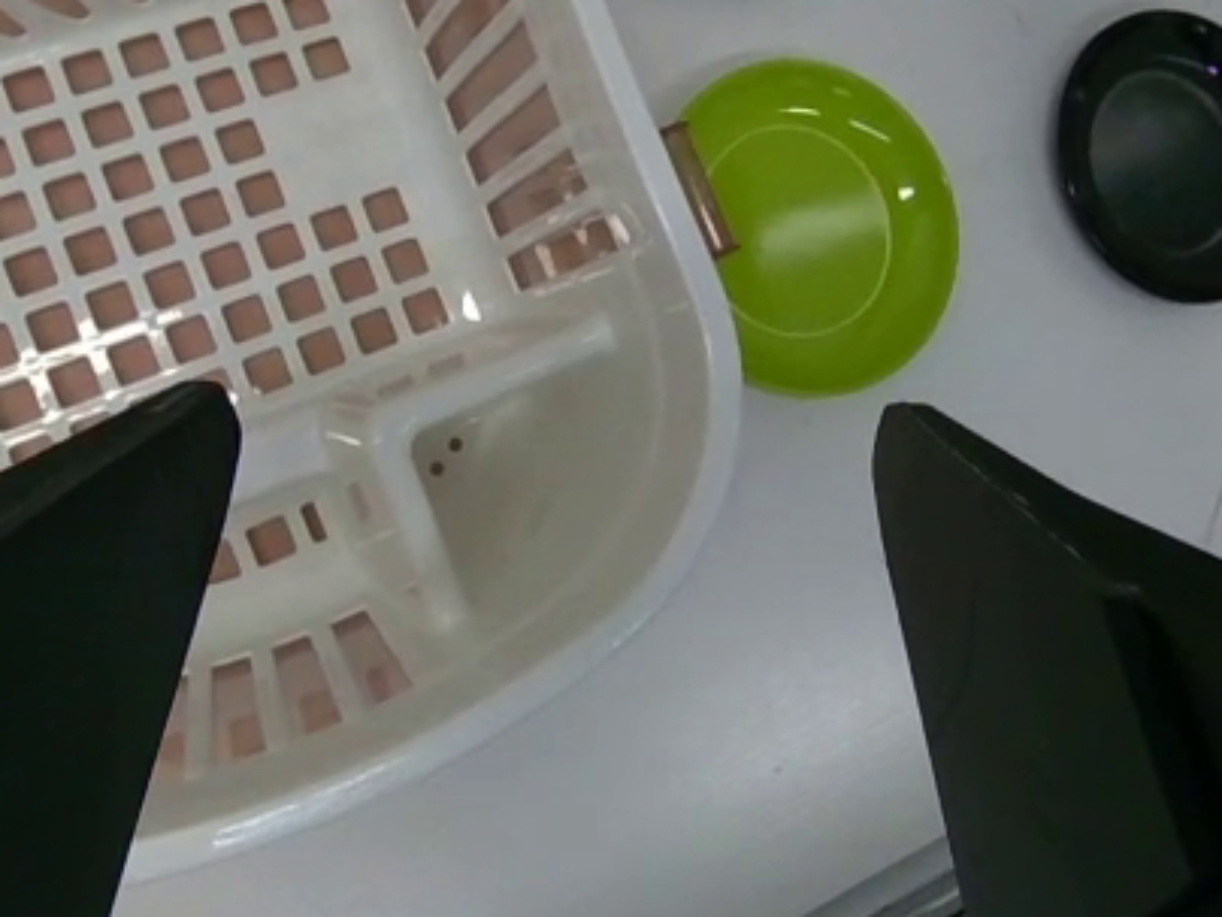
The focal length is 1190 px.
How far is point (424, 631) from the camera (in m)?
0.372
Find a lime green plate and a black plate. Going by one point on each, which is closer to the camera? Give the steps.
Lime green plate: pixel (827, 180), depth: about 54.0 cm
Black plate: pixel (1184, 180), depth: about 59.7 cm
Depths: 54.0 < 59.7
Closer: lime green plate
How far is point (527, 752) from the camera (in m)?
0.477
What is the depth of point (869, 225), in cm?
54.3
